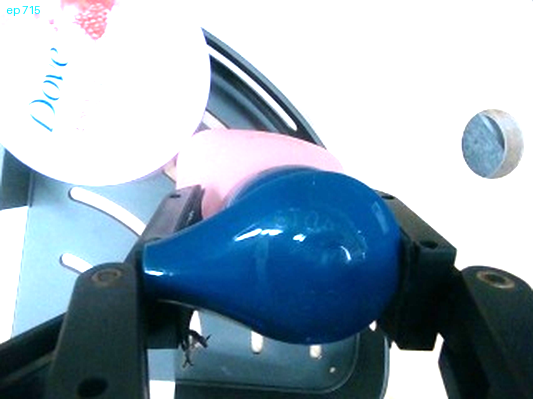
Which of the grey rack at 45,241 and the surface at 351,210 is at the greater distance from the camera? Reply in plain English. It would be the grey rack at 45,241.
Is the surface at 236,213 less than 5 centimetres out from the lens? no
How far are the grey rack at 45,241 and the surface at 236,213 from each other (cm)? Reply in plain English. Straight line: 18.4 centimetres.
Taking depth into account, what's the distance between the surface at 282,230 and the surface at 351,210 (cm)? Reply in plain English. ~1.6 centimetres
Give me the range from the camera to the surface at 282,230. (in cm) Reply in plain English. I'd say 7.5 centimetres.
